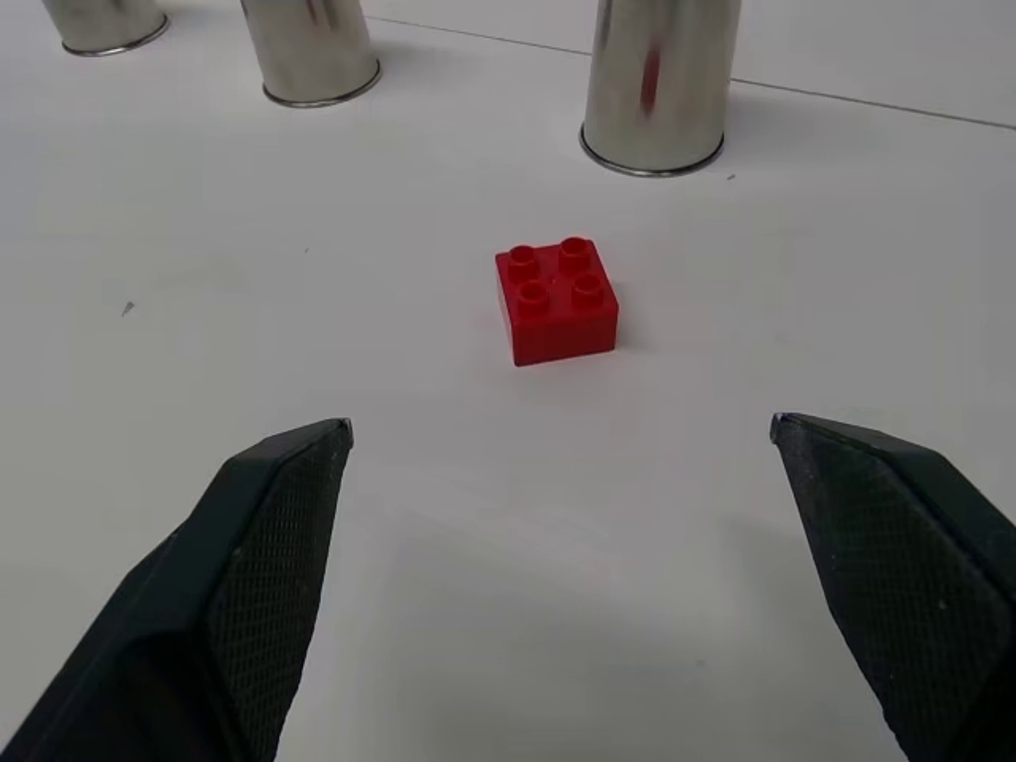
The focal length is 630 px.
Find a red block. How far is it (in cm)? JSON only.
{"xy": [556, 299], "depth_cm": 18.1}
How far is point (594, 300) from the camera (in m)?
0.176
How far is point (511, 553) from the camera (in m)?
0.135
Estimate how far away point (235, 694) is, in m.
0.061
